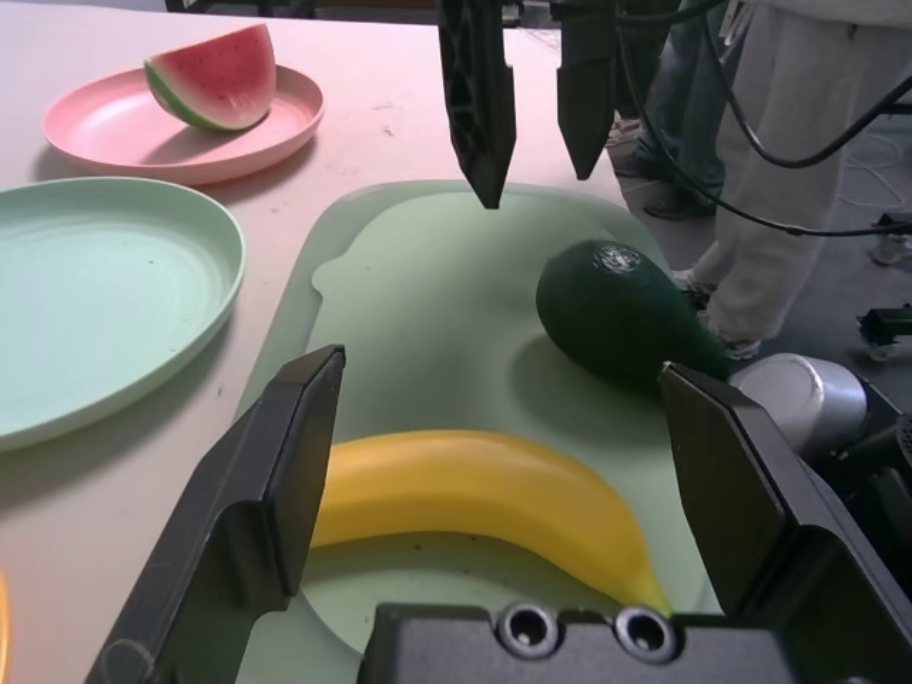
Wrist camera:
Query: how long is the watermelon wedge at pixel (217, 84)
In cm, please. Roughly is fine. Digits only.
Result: 10
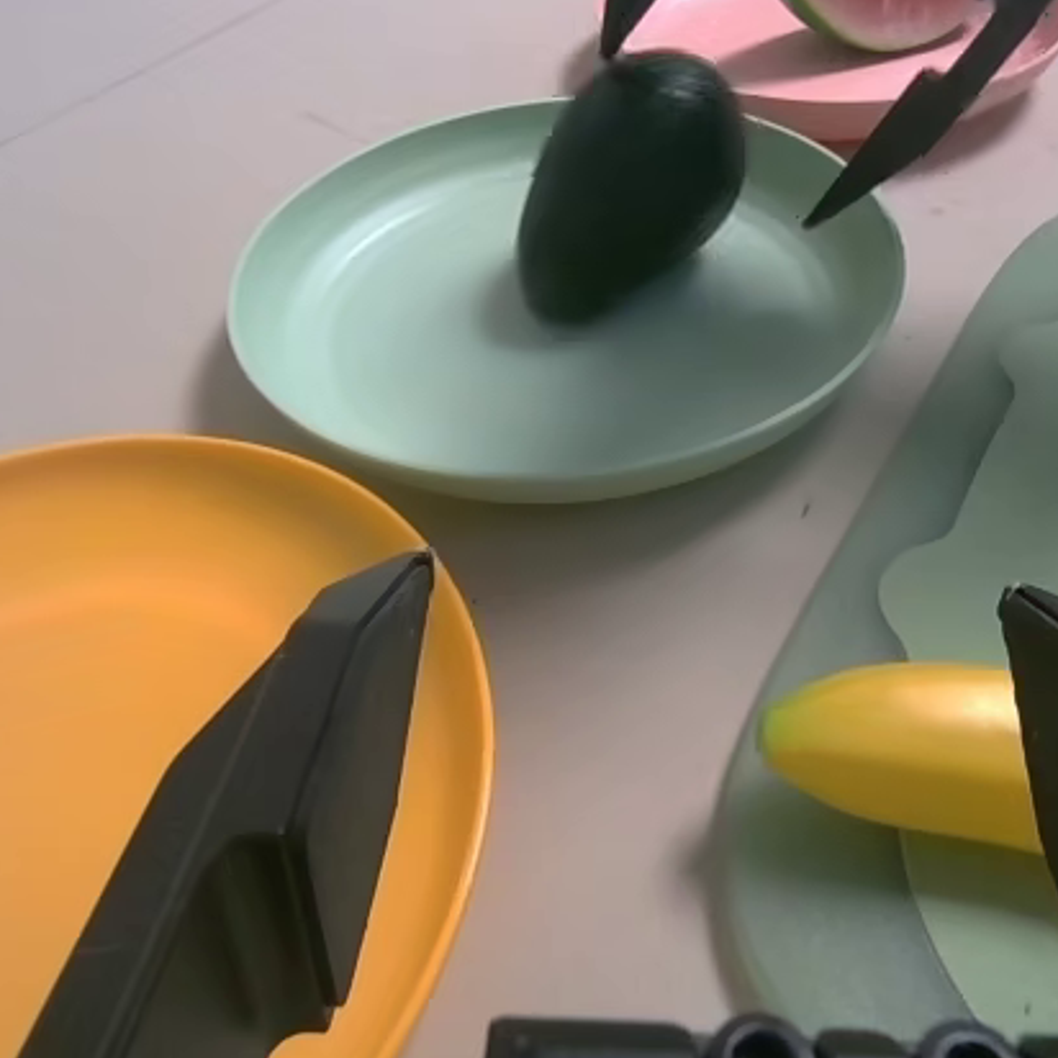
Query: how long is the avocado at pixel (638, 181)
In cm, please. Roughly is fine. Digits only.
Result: 9
